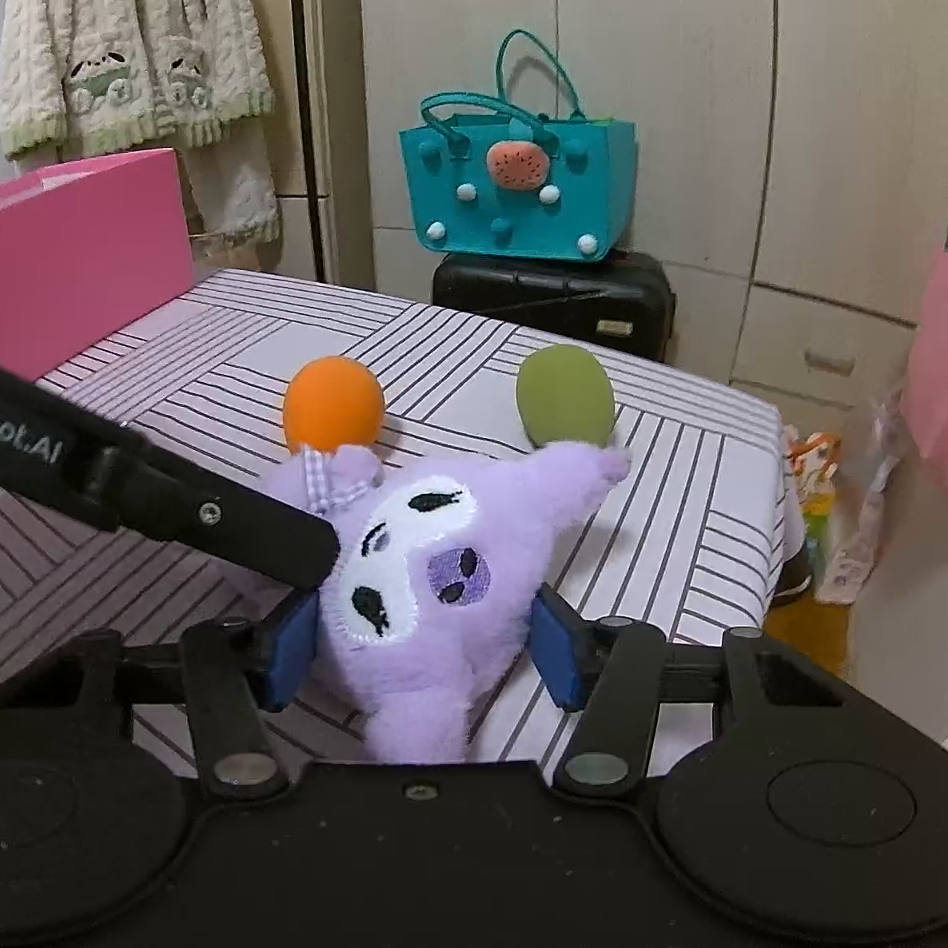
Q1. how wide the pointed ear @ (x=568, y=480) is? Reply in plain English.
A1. It's about 0.8 inches across.

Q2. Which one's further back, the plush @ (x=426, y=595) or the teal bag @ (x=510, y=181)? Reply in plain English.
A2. It would be the teal bag.

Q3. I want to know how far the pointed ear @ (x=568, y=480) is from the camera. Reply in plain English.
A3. Roughly 6.0 inches.

